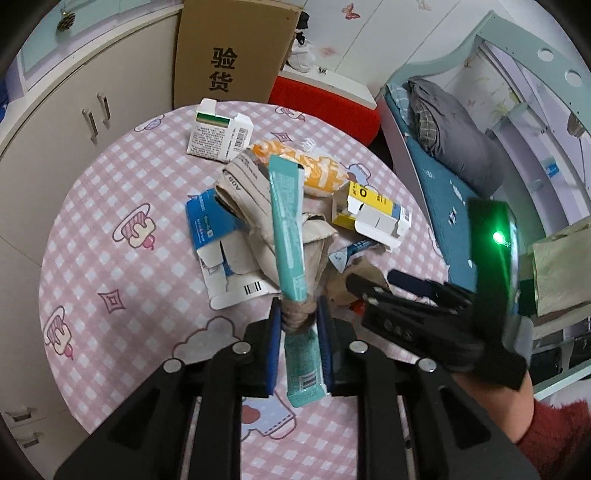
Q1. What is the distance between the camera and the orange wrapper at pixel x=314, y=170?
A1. About 24.8 cm

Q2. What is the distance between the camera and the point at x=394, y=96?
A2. About 122.3 cm

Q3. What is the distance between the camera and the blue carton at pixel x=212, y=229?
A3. About 19.6 cm

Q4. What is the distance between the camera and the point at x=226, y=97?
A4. About 80.9 cm

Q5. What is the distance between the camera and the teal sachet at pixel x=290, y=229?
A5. About 10.7 cm

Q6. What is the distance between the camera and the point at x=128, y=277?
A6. About 17.1 cm

